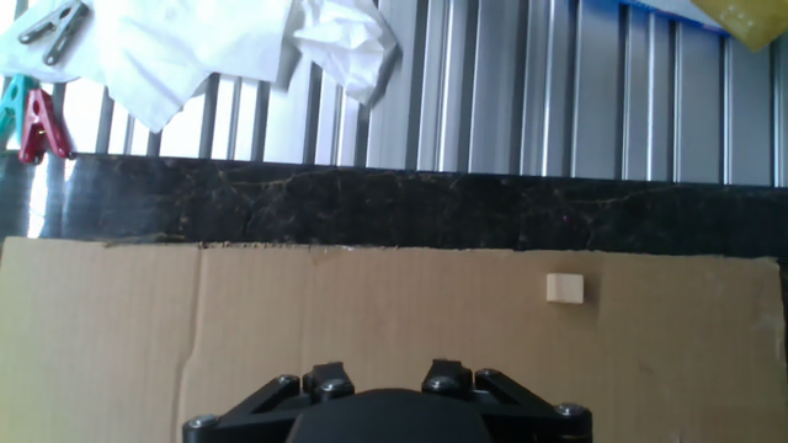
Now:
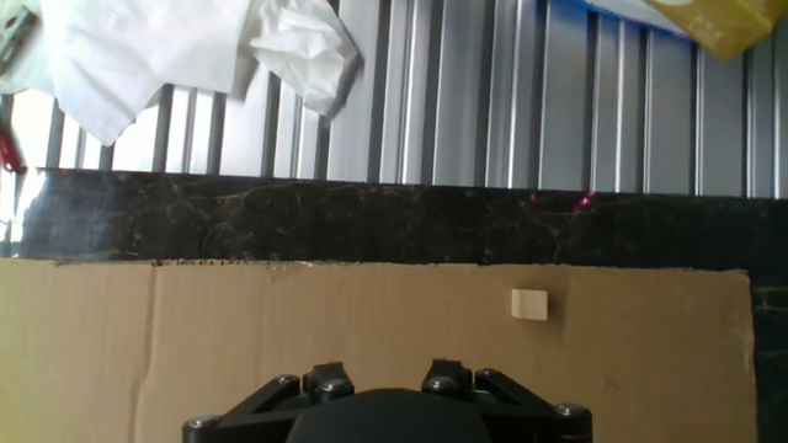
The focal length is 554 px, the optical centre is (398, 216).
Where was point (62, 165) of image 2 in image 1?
[111, 151]
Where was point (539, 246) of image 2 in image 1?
[573, 233]
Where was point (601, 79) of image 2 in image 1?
[633, 71]
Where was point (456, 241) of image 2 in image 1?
[491, 227]
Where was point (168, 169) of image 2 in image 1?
[213, 155]
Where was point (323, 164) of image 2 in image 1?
[362, 151]
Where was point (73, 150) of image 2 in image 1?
[121, 137]
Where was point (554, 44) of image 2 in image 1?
[587, 37]
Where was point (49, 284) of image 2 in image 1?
[99, 265]
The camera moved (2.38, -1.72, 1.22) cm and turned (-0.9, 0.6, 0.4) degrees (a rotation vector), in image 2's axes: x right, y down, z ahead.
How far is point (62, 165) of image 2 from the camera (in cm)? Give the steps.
In image 1: (111, 151)
Lens distortion: small
Without the rotation = (111, 151) rotated by (0.9, -0.6, -0.4) degrees = (103, 144)
Disparity in x = 103 − 62 = 41 px
Pixels from centre = 103 − 398 = -295 px
Depth = (focal length × move right − pixels from centre × move ahead) ÷ disparity = (554 × 2.38 − (-295) × 1.22) ÷ 41 = (1318.52 − (-359.9)) ÷ 41 = 1678.42 ÷ 41 = 40.9 cm
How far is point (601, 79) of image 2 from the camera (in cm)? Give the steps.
In image 1: (633, 71)
Lens distortion: small
Without the rotation = (633, 71) rotated by (0.9, -0.6, -0.4) degrees = (626, 61)
Disparity in x = 626 − 601 = 25 px
Pixels from centre = 626 − 398 = 228 px
Depth = (focal length × move right − pixels from centre × move ahead) ÷ disparity = (554 × 2.38 − 228 × 1.22) ÷ 25 = (1318.52 − 278.16) ÷ 25 = 1040.36 ÷ 25 = 41.6 cm
